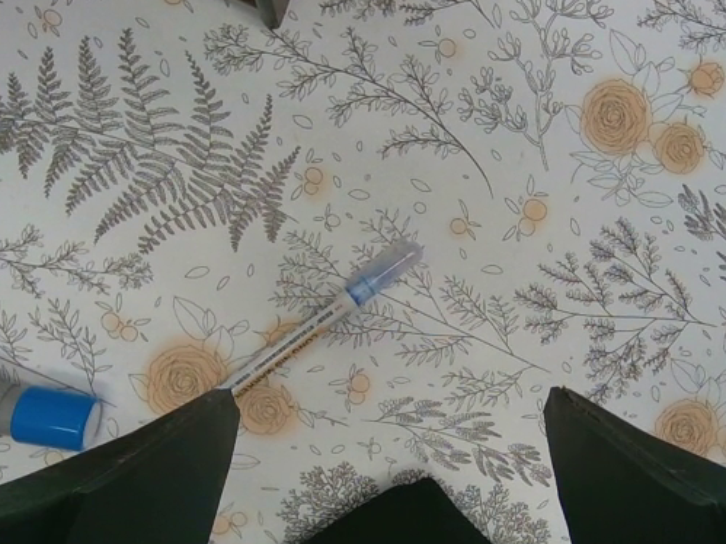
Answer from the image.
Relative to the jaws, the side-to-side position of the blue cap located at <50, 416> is 0.158 m to the left.
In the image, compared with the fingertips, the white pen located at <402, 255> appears higher.
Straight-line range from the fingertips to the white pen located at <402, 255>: 0.158 m.
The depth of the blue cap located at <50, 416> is 0.262 m.
